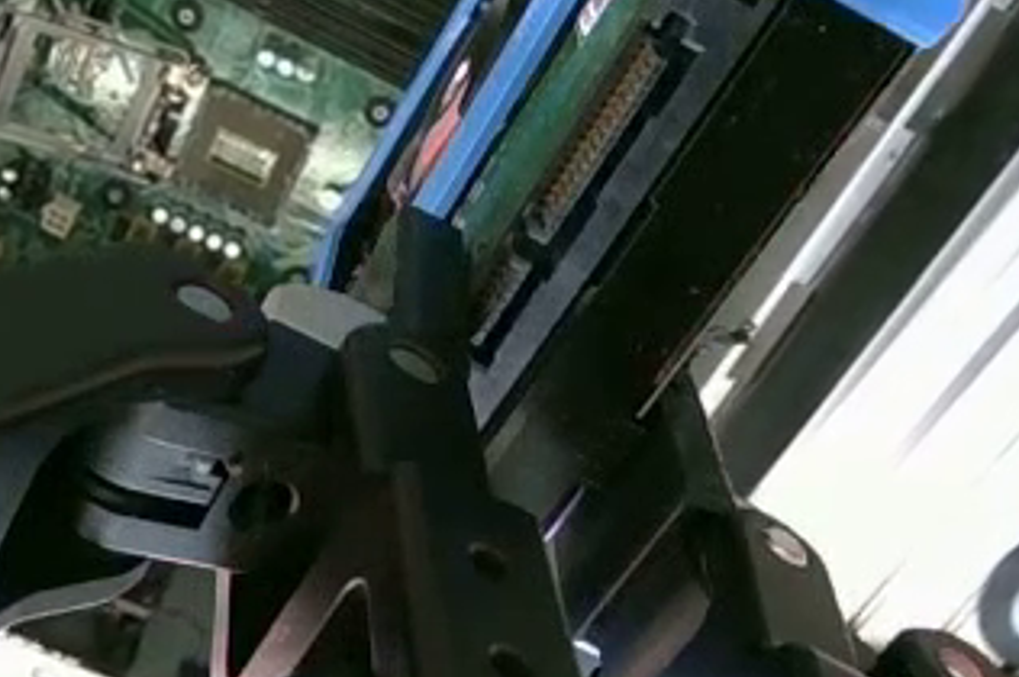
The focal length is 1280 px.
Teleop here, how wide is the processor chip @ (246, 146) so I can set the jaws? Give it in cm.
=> Approximately 4.0 cm.
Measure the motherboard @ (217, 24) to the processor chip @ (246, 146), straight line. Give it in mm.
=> Approximately 44 mm.
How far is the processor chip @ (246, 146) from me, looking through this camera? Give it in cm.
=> Approximately 46.4 cm.
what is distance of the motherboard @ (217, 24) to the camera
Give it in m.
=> Approximately 0.444 m.
